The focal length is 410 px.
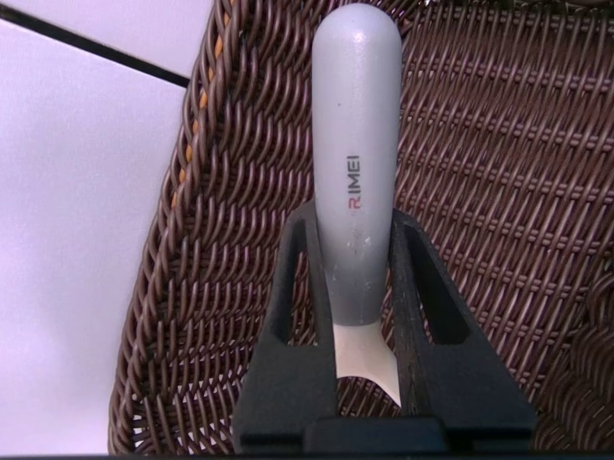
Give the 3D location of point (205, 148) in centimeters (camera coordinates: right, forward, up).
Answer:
(-3.9, 16.3, 3.2)

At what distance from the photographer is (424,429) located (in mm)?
63

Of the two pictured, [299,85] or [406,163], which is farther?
[406,163]

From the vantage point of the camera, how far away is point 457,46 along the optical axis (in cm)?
20.7

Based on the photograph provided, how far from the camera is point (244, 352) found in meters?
0.227

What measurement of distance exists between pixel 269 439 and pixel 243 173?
132 millimetres

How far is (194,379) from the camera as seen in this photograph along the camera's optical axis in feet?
0.685

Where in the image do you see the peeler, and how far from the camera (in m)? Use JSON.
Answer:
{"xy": [356, 160], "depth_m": 0.108}

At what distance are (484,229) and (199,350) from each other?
15.2 cm

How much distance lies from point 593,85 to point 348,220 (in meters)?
0.141

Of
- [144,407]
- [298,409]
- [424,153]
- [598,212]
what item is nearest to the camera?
[298,409]

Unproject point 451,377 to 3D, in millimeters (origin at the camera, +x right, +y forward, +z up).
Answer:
(27, 75, -27)

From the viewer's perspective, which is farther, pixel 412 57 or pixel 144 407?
pixel 412 57

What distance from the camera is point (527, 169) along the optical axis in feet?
0.617

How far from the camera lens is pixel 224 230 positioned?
0.623ft

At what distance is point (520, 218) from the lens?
189 mm

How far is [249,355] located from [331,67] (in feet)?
0.574

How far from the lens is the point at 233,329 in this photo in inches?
8.48
